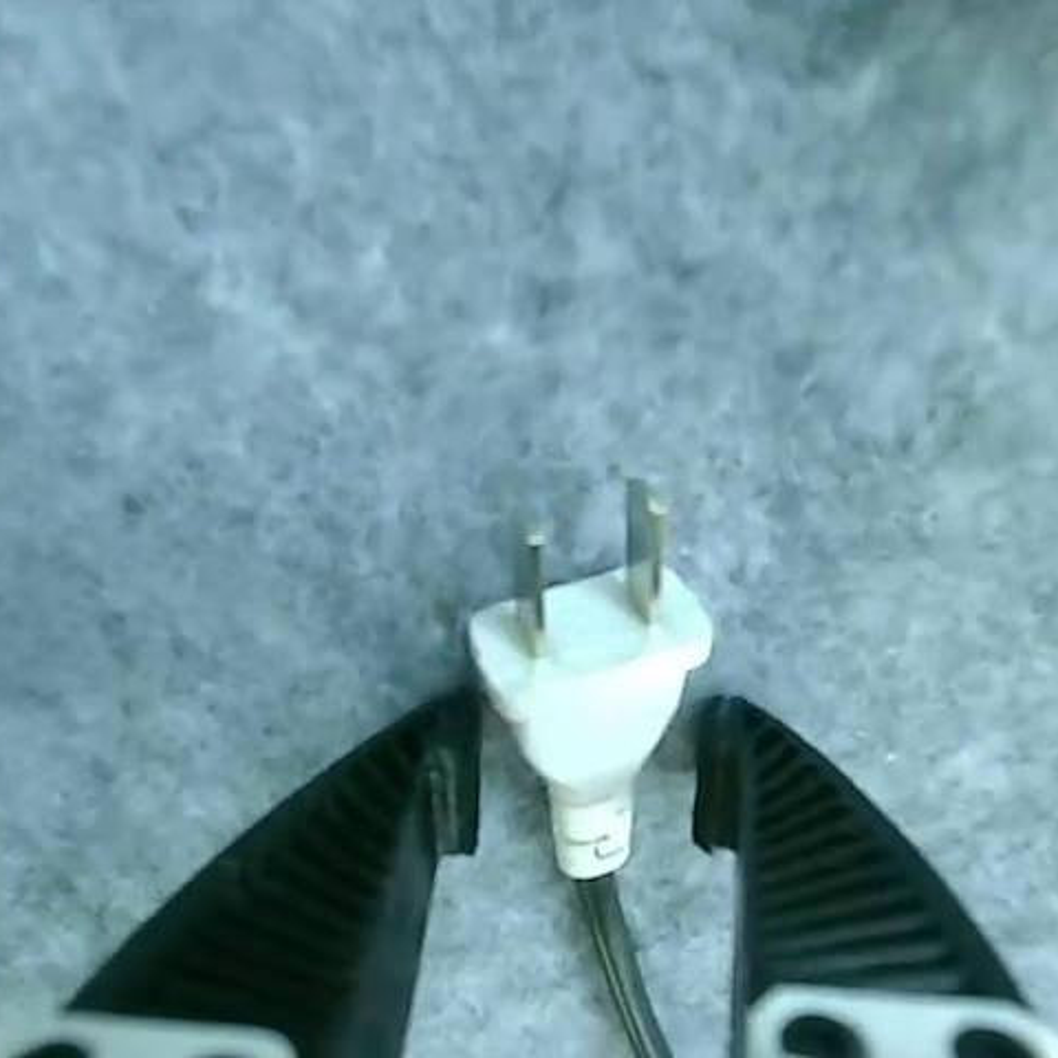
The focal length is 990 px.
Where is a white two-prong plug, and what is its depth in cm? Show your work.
Pixel: (587, 660)
Edge pixels: (509, 723), (711, 640)
Size in the image = √((711 - 509)² + (723 - 640)²) = 218 px
Real size ≈ 2.3 cm
Depth = focal length · real size / size in the image = 990 · 2.3 / 218 = 10.4 cm
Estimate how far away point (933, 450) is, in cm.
10.3
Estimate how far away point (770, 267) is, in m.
0.096
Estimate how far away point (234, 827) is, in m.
0.127
